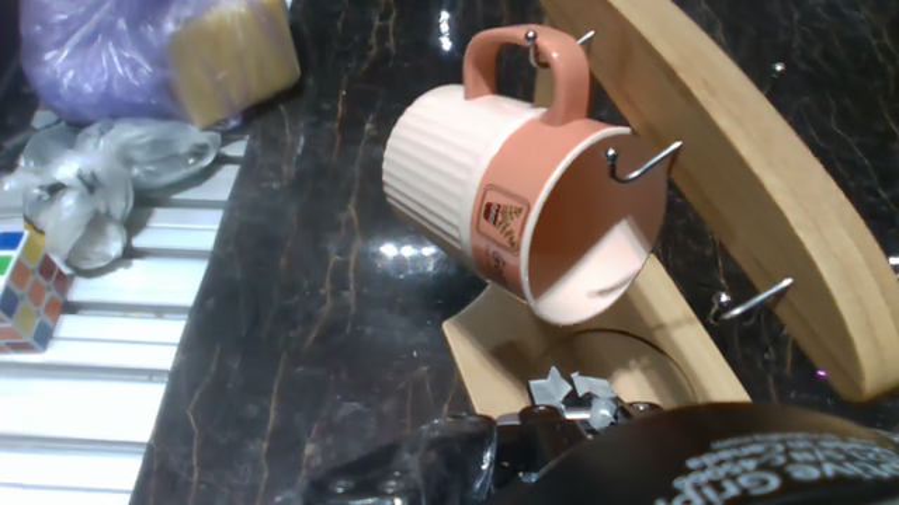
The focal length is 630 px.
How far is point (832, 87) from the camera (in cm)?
53.0
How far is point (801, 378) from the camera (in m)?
0.383
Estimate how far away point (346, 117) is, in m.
0.506
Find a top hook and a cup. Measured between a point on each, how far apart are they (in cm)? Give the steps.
Top hook: at (531, 39), depth ≈ 23.2 cm
Cup: at (513, 190), depth ≈ 23.5 cm
Gap across the image ≈ 5.5 cm
Depth gap = 23.5 - 23.2 = 0.3 cm
Distance = √(gap across the image² + depth gap²) = √(5.5² + 0.3²) = 5.5 cm
